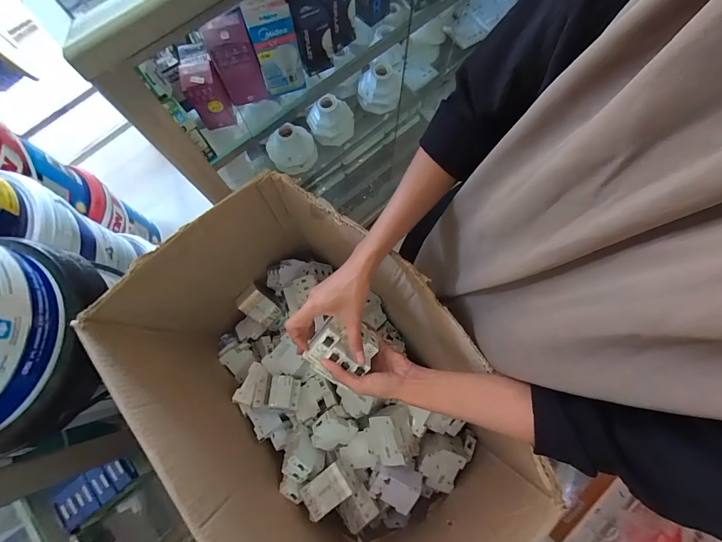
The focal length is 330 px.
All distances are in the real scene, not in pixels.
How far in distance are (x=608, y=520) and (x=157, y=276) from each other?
852mm

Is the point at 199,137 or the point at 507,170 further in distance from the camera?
the point at 199,137

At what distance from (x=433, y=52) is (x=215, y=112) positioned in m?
0.615

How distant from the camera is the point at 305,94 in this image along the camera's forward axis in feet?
1.941

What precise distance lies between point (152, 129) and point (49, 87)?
1.094m

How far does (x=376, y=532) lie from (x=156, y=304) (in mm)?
600

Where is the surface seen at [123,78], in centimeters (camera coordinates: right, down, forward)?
(-24.3, -19.6, 33.7)

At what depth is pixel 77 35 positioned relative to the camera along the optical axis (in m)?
0.293

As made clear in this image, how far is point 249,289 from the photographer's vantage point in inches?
28.44

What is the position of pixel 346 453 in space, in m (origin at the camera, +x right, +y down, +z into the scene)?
(-0.027, 0.344, 0.622)

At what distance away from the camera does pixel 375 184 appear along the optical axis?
47.48 inches

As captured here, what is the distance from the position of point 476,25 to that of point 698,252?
39.74 inches

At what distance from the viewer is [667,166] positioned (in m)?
0.152

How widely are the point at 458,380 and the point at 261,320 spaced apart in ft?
1.501

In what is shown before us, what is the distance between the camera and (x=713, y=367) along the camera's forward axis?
0.487 feet

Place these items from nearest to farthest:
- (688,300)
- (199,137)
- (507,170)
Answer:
(688,300) < (507,170) < (199,137)

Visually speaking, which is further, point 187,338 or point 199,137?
point 187,338

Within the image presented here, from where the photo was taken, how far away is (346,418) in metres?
0.620

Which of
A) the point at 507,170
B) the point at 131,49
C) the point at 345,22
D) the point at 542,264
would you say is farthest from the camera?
the point at 345,22

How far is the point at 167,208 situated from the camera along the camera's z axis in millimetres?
1979

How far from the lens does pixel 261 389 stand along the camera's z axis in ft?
1.950

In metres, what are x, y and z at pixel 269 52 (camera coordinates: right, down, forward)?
(-0.139, -0.330, 0.500)

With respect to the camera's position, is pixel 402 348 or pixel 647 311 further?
pixel 402 348
